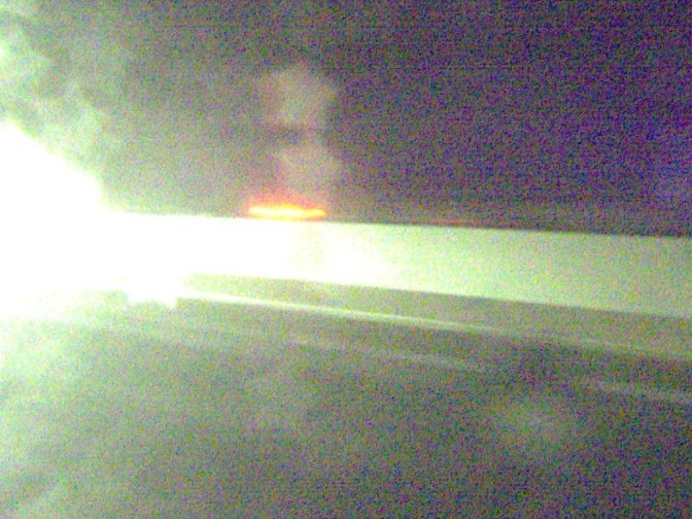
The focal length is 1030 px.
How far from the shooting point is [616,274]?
833 centimetres

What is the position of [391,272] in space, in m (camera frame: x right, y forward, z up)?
(0.45, 9.89, -0.11)

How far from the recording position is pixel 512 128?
4730 centimetres

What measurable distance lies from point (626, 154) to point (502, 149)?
298 inches

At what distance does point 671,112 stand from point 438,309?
32947 mm

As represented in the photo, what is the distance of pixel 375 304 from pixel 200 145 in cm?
4961

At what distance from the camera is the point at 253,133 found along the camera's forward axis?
180ft

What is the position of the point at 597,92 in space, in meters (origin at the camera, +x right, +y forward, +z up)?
(10.89, 43.54, 7.01)

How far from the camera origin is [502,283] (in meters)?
9.07

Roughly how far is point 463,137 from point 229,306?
111 ft

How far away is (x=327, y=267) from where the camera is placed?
1055 centimetres

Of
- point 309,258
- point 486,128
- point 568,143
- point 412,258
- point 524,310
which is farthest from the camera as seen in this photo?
point 486,128

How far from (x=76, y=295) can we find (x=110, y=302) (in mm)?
444

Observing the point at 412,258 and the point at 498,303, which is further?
the point at 412,258

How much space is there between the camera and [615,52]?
42124 mm

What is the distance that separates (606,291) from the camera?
8401 millimetres

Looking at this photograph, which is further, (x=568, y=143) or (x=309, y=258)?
(x=568, y=143)

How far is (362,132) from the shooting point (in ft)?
156

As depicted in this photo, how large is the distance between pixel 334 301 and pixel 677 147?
80.6 ft

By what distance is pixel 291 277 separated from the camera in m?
10.9

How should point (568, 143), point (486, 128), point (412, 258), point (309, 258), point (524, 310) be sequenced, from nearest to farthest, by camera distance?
point (524, 310)
point (412, 258)
point (309, 258)
point (568, 143)
point (486, 128)

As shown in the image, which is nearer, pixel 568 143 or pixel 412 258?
pixel 412 258

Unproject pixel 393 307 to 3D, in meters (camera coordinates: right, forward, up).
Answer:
(0.47, 9.77, -0.43)
